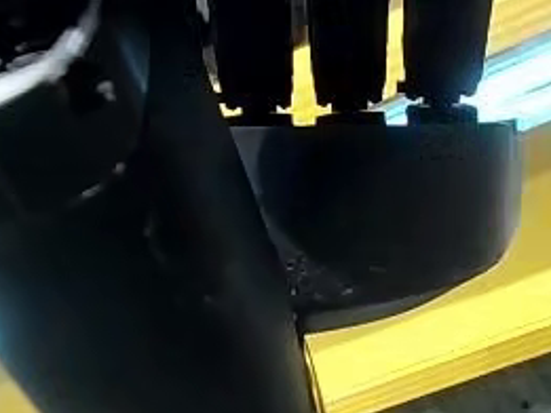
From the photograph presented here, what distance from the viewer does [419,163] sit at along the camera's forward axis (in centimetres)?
8.8

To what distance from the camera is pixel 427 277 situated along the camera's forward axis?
0.298ft

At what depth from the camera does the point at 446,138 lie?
8.8cm

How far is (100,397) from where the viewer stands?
0.206 feet

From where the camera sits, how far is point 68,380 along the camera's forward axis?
6.1cm

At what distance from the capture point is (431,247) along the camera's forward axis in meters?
0.091

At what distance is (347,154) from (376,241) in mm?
13

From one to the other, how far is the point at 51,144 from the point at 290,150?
0.135ft

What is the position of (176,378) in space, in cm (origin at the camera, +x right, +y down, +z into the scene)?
(-1.0, 1.7, 6.3)

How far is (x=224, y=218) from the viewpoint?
61 mm

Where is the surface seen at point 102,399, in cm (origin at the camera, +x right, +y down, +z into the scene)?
(-1.7, 1.9, 6.3)

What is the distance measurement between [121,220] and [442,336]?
0.698 meters

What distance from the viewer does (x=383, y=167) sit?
0.284 feet

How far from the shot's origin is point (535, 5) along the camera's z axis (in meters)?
0.451

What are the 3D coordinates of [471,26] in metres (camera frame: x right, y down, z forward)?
(0.027, -0.025, 0.088)

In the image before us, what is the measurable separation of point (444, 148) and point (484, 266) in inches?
0.81
